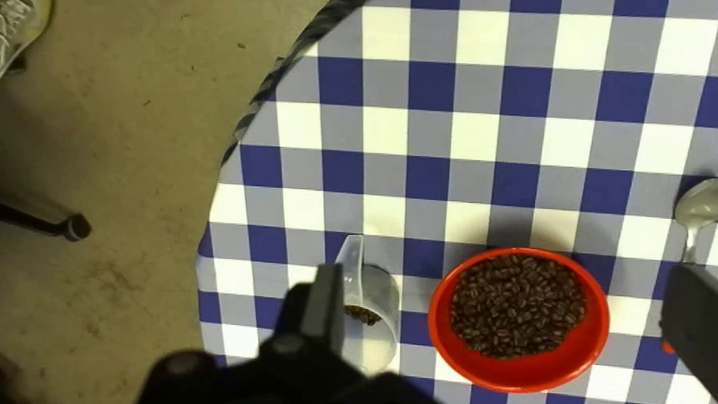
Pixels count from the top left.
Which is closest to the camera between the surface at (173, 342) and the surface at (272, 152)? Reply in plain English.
The closer one is the surface at (272, 152).
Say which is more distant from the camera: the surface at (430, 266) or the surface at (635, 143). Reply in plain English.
The surface at (430, 266) is the more distant one.
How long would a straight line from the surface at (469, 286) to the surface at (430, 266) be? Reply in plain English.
approx 46 millimeters
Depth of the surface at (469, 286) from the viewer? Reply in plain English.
Around 580 millimeters.
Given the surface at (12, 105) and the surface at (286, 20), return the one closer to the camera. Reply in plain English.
The surface at (286, 20) is closer.
